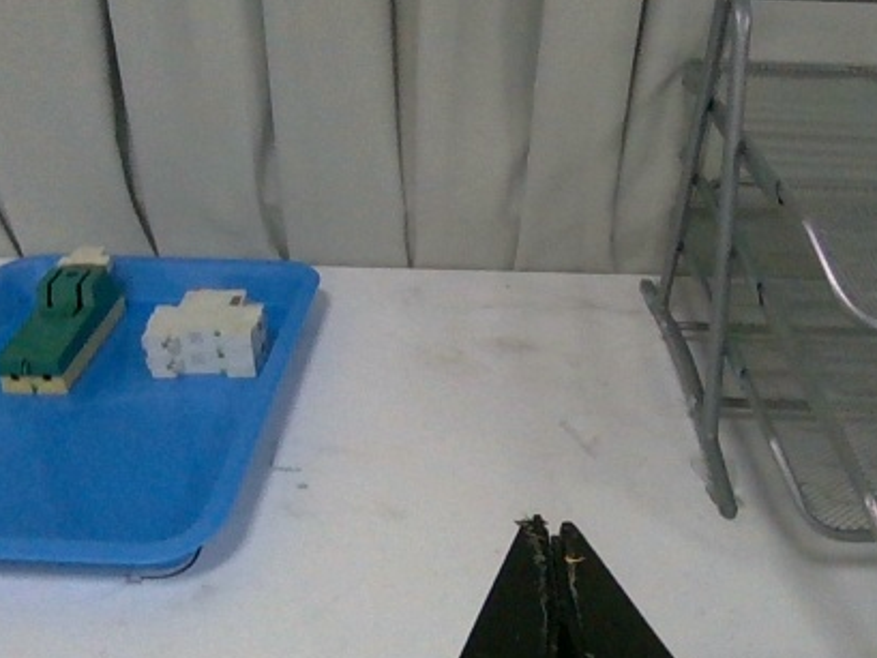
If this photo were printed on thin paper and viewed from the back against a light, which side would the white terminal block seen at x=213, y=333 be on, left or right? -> Right
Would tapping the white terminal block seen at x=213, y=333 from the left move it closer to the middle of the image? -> Yes
